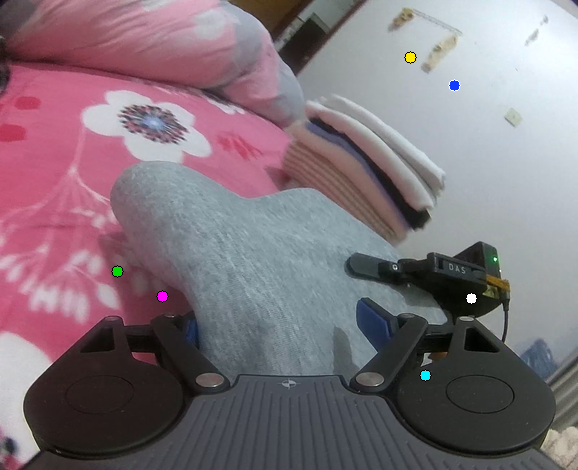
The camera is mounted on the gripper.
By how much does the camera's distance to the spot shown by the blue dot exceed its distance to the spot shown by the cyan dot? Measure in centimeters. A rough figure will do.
110 centimeters
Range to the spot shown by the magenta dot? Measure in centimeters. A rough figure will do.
20 centimeters
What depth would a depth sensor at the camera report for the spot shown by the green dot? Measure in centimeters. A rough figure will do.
18 centimeters
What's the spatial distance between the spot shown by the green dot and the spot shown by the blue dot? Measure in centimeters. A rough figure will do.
171 centimeters
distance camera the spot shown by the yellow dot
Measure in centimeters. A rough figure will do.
131 centimeters
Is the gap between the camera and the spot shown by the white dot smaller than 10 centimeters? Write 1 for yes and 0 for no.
0
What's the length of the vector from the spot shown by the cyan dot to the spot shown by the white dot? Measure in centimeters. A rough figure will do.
22 centimeters
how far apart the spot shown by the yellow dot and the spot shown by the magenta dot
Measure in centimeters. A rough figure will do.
184 centimeters
